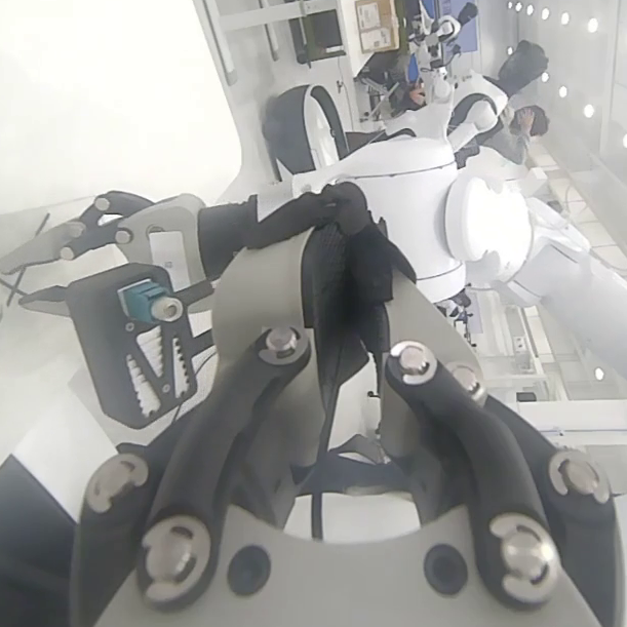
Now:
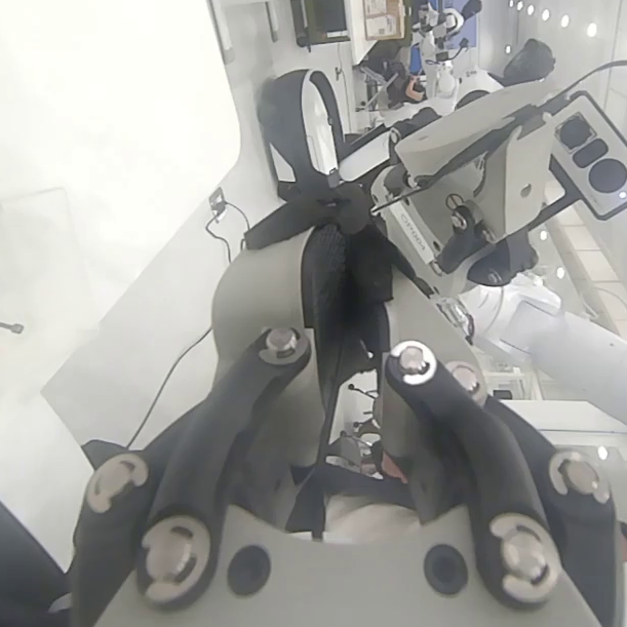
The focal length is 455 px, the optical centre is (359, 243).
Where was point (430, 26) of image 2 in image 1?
[424, 35]
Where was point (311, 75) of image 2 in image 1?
[312, 90]
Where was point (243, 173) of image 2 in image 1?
[249, 184]
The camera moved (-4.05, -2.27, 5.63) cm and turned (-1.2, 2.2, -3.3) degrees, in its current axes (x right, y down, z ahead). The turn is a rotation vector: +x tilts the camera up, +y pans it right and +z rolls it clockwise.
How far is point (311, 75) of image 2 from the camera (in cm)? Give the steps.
Same point in image 1: (312, 90)
Lens distortion: small
Corrected for the turn = (312, 90) rotated by (1.2, -2.2, 3.3) degrees = (303, 76)
Parallax in x = 303 - 311 = -8 px, too small to triangulate
Depth by eye ~ 226.2 cm
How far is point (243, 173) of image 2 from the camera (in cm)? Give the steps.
Same point in image 1: (249, 184)
Lens distortion: small
Corrected for the turn = (249, 184) rotated by (1.2, -2.2, 3.3) degrees = (234, 167)
Parallax in x = 234 - 243 = -9 px, too small to triangulate
Depth by eye ~ 212.7 cm
